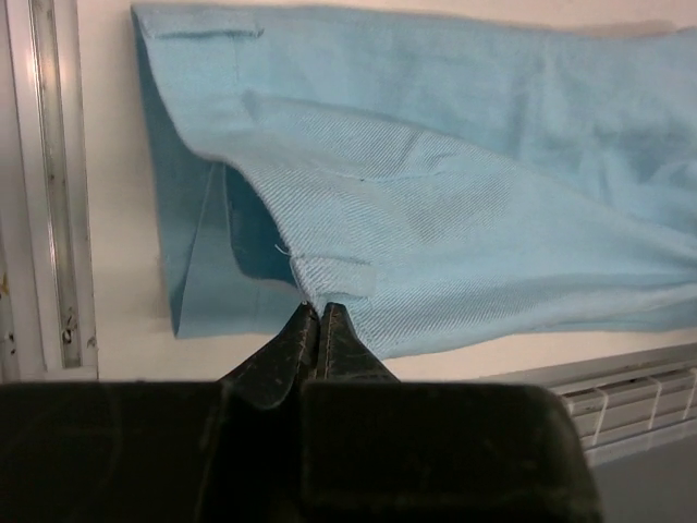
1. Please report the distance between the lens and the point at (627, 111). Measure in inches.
The depth is 11.8 in.
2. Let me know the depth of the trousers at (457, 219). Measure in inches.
Approximately 9.5 in.
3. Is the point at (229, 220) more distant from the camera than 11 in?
No
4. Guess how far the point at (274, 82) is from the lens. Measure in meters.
It's 0.222 m away.
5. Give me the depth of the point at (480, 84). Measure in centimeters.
It's about 26.8 cm away.
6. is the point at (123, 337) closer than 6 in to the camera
No
